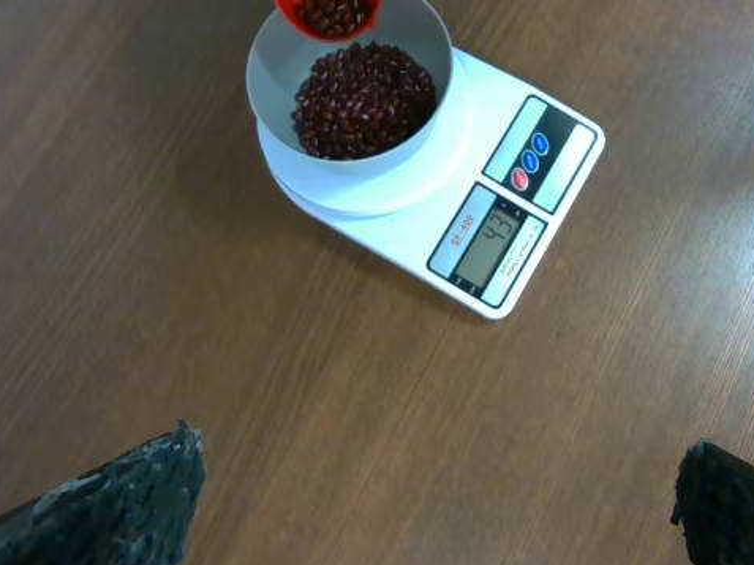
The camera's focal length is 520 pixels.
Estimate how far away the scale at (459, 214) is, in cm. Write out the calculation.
Actual size ≈ 15.3 cm
Edges: (367, 247), (476, 59)
Size in the image = √((476 - 367)² + (247 - 59)²) = 217 px
Distance from the camera = focal length · actual size / size in the image = 520 · 15.3 / 217 = 36.7 cm
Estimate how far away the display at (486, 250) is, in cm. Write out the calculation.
Actual size ≈ 5.1 cm
Edges: (468, 281), (507, 216)
Size in the image = √((507 - 468)² + (281 - 216)²) = 76 px
Distance from the camera = focal length · actual size / size in the image = 520 · 5.1 / 76 = 34.9 cm
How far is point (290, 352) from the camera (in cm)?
35.0
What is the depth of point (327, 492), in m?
0.330
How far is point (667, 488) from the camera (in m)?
0.320
